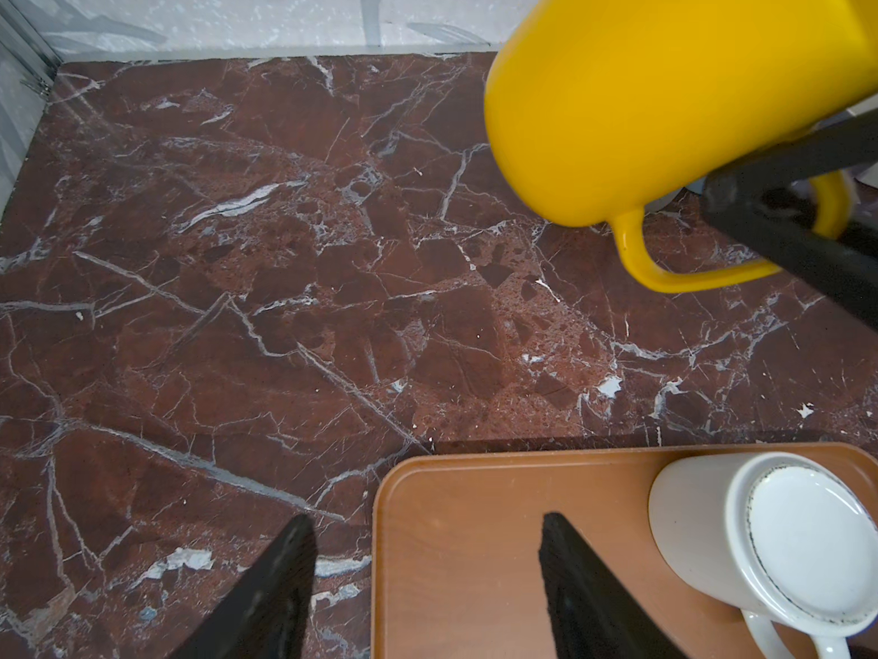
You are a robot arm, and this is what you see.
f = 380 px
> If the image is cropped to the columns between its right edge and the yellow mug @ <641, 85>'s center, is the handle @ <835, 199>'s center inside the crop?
Yes.
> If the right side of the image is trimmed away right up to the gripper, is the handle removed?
Yes.
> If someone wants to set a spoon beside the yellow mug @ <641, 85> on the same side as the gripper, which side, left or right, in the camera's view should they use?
Left.
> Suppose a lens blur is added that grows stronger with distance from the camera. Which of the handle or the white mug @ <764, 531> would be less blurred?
The handle.
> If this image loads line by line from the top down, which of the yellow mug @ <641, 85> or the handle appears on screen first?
The yellow mug.
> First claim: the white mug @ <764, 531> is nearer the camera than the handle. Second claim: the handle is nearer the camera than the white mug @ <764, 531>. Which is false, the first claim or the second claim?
The first claim.
